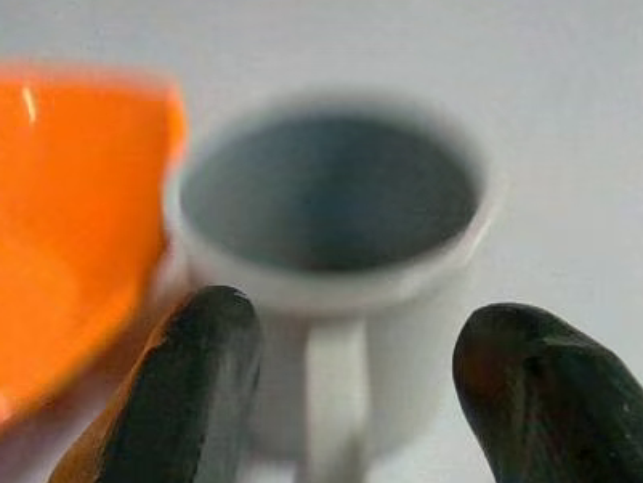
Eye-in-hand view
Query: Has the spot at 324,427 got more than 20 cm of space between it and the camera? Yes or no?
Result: No.
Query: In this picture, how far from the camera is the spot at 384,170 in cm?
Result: 20.2
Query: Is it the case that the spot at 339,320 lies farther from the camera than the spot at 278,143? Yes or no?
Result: No.
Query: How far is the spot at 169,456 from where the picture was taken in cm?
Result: 5.9
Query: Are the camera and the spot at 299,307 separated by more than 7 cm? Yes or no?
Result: Yes.
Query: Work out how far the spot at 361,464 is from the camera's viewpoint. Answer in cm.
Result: 13.8
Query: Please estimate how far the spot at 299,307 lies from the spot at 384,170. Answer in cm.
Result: 7.5
